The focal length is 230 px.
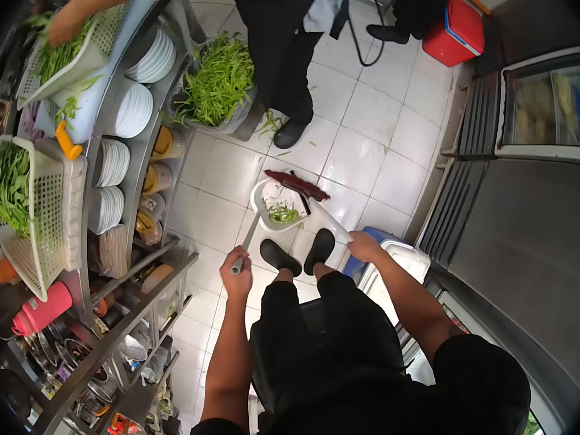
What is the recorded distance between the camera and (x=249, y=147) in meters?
1.175

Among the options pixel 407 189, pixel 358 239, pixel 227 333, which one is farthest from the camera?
pixel 407 189

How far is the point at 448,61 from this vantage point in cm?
93.3

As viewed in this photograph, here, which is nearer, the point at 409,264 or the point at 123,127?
the point at 123,127

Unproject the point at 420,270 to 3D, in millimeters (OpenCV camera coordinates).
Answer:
(595, 243, 886)

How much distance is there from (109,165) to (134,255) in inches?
23.06

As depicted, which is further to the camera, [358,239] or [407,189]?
[407,189]

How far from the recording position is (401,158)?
1.177m

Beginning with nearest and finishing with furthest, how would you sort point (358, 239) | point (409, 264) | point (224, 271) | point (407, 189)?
point (224, 271)
point (358, 239)
point (409, 264)
point (407, 189)

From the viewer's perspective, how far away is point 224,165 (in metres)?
1.196

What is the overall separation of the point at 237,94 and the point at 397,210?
1060 millimetres

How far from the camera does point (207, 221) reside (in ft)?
4.241

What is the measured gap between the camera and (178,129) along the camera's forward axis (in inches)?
34.54

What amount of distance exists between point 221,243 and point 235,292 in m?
0.876

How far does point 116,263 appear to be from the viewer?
663mm

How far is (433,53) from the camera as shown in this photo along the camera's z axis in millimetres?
962

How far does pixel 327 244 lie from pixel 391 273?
2.584ft

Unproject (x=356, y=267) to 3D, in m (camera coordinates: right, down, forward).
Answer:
(0.352, 0.266, 1.141)

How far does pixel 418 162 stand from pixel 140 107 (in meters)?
1.415

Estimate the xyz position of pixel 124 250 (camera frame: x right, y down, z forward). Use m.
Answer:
(-0.658, 0.134, 0.707)

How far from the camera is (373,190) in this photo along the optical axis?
47.85 inches

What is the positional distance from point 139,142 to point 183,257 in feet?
2.813

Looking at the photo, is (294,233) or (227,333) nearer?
(227,333)
